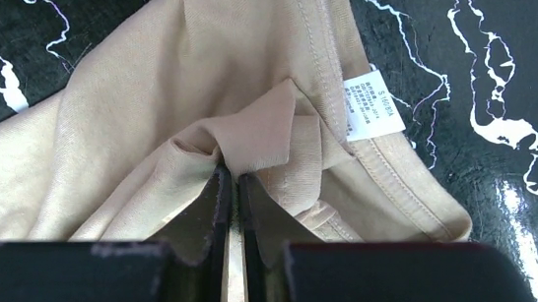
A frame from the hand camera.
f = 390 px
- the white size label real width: 20 mm
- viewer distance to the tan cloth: 173 mm
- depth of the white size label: 174 mm
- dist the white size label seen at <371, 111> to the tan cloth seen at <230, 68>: 67 mm
